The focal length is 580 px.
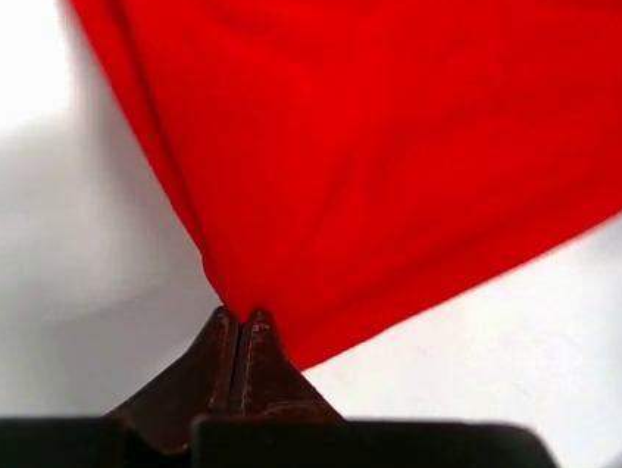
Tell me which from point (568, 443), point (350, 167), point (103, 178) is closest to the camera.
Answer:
point (103, 178)

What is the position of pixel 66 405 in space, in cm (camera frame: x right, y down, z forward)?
(-8.3, 5.8, 18.8)

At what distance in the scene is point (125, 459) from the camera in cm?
4.0

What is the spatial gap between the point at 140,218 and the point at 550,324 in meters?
0.216

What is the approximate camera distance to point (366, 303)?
21.3 cm

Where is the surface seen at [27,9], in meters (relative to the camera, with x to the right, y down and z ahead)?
(-0.079, -0.062, 0.156)

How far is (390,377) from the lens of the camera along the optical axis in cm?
25.6

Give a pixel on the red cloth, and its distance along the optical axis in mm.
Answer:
[422, 119], 215 mm

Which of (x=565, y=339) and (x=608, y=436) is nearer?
(x=565, y=339)

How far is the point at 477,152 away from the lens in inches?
8.96

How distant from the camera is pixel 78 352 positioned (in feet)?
0.609

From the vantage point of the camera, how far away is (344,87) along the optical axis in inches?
7.74

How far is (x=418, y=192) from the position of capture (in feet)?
0.713

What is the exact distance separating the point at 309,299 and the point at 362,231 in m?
0.031

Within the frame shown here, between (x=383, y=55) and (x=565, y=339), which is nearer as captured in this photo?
(x=383, y=55)

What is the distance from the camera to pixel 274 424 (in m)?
0.035

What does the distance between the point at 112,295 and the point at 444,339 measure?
151 millimetres

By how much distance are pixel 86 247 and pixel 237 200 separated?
5.1cm
